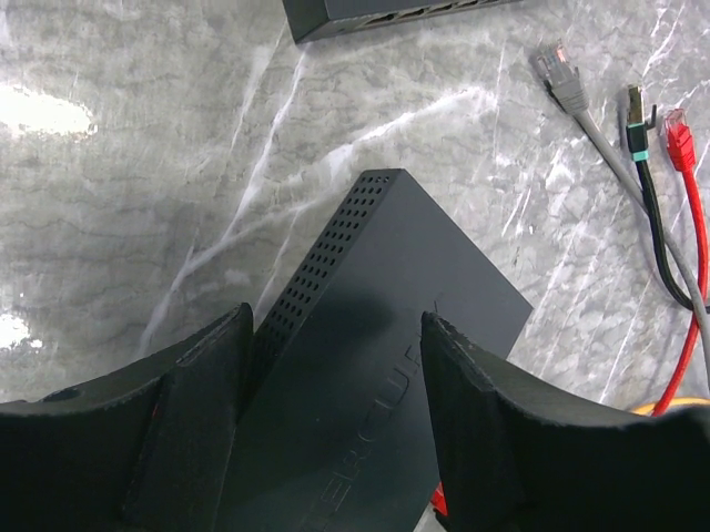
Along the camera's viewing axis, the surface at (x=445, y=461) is 111 mm out.
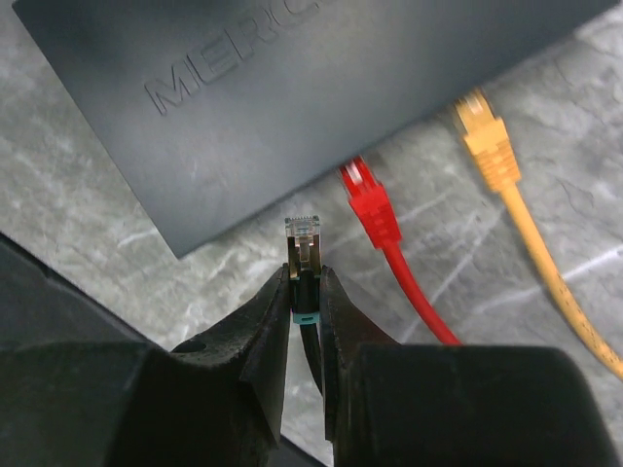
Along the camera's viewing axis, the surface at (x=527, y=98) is 136 mm out.
